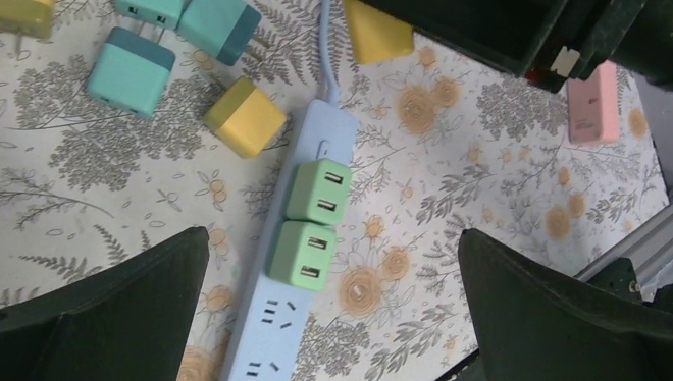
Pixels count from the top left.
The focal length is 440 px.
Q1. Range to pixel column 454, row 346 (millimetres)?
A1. That's 409 millimetres.

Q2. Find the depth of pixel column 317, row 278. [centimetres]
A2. About 27.1 centimetres.

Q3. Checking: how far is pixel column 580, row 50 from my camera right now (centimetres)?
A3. 14.8 centimetres.

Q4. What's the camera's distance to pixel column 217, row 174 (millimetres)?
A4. Close to 320 millimetres.

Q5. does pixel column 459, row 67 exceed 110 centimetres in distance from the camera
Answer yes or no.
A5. no

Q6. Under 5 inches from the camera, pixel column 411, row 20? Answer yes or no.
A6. no

